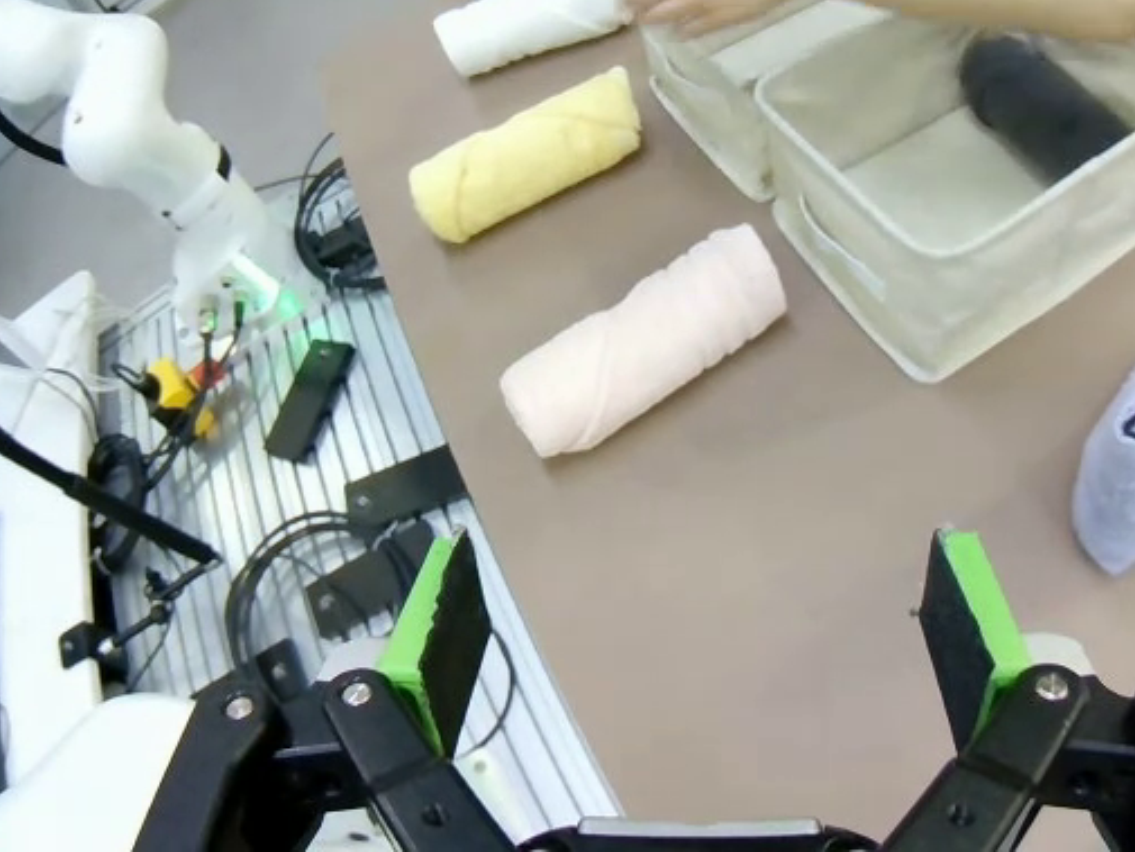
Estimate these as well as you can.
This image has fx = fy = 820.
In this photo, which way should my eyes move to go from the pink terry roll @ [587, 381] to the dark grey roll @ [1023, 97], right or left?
right

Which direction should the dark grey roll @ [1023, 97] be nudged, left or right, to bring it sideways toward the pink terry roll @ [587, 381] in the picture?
left

